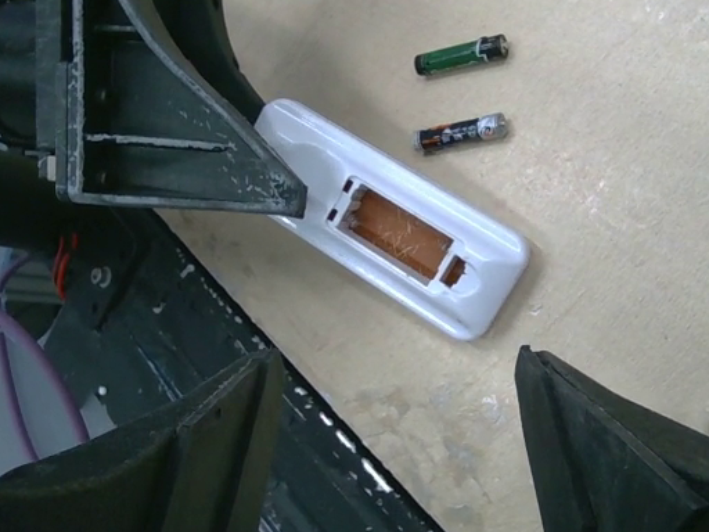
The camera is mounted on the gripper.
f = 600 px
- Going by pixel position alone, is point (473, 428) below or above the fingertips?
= below
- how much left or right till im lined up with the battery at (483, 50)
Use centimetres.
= right by 3.5
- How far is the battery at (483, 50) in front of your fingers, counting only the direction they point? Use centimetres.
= 15.3
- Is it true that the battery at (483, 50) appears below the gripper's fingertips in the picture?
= no
